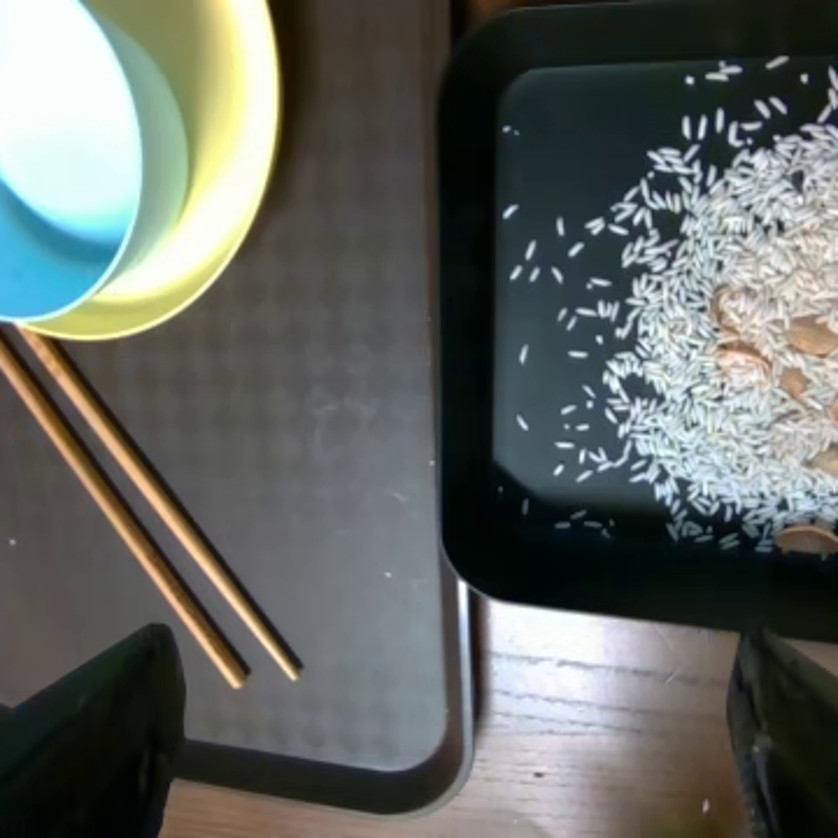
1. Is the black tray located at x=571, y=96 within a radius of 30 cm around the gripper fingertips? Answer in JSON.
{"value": true}
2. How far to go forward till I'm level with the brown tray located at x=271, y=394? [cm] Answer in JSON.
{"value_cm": 20.9}
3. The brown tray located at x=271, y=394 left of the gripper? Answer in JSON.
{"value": true}
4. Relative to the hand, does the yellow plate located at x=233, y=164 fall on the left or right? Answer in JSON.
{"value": "left"}
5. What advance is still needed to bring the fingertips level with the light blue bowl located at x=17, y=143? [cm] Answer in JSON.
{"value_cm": 24.6}
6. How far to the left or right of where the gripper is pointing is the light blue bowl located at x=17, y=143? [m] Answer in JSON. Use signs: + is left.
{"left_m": 0.175}
